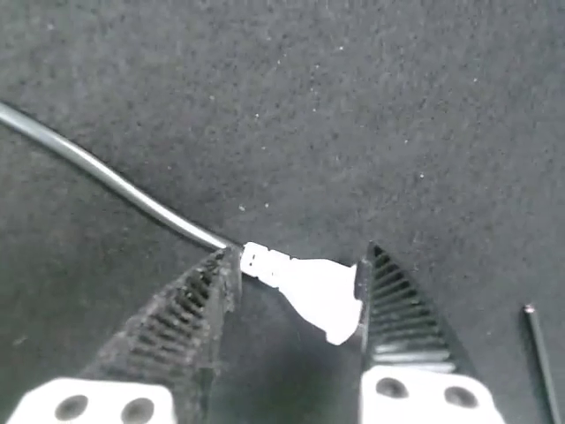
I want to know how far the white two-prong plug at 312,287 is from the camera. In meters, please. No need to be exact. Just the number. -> 0.12
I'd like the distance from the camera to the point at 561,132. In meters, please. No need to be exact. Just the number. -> 0.14
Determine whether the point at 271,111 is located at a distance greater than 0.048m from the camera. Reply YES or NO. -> YES
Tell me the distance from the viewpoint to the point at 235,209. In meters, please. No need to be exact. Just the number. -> 0.12
